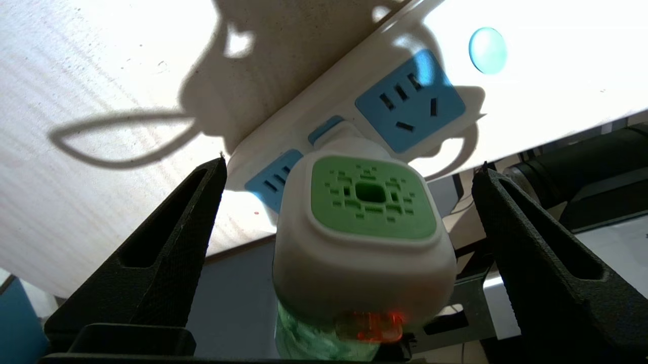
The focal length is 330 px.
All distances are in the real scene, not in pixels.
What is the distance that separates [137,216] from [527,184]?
0.444m

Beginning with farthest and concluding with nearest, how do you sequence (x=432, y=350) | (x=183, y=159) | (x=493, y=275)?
(x=432, y=350) → (x=493, y=275) → (x=183, y=159)

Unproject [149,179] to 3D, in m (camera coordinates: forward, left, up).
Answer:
(0.193, 0.103, 0.003)

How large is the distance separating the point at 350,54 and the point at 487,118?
82mm

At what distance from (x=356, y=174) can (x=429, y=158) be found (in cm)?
10.8

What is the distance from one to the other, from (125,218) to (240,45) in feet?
0.465

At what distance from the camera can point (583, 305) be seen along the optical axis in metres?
0.062

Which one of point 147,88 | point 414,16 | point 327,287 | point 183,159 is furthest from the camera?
point 183,159

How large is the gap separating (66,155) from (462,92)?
20.3 cm

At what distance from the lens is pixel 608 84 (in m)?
0.160

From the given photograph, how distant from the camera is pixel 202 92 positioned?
0.159 metres

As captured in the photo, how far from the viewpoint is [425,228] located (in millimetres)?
86

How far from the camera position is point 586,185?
14.72 inches

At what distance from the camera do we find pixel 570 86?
160 millimetres

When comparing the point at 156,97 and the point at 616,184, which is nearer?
the point at 156,97

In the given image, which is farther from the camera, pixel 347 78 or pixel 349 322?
pixel 347 78

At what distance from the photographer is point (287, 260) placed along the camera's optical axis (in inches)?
3.26

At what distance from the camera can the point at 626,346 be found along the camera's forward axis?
58 millimetres

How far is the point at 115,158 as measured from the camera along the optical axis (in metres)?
0.183

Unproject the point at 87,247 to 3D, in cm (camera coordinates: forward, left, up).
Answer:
(23.0, 16.7, -4.4)

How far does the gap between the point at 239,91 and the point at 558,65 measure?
15.0 cm

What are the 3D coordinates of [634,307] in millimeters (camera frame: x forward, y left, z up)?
(62, -59, -23)
